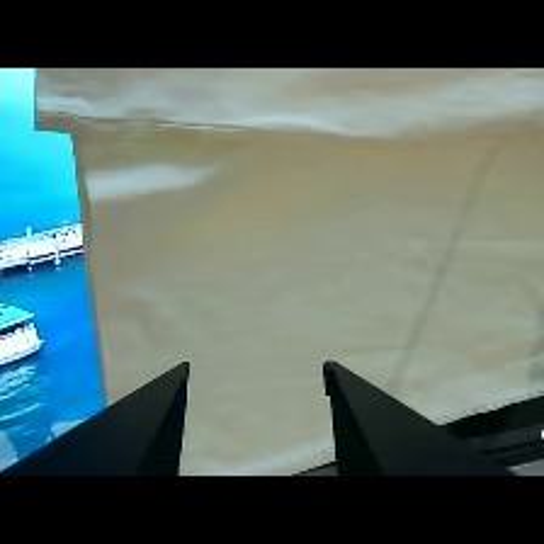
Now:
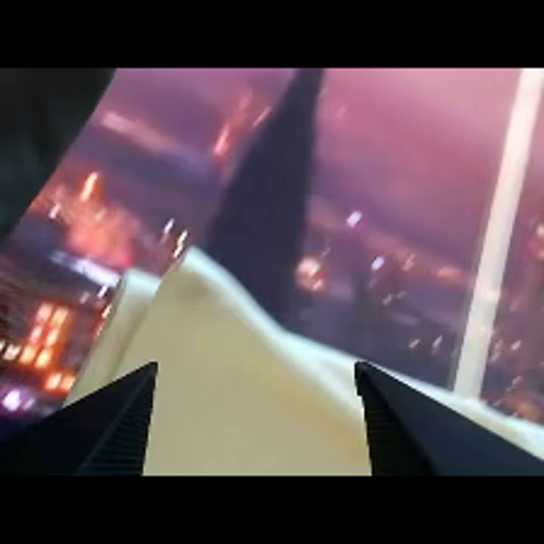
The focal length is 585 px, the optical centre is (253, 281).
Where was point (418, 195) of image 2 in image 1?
out of view
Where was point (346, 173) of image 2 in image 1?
out of view
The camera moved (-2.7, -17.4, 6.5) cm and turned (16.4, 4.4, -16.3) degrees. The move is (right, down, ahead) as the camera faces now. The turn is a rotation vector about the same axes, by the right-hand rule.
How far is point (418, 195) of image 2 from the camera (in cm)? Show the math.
Match in image 1: out of view, so can't triangulate
Depth by eye ~ 33.0 cm
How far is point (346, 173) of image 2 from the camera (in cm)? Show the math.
Match in image 1: out of view, so can't triangulate
Depth by eye ~ 31.3 cm
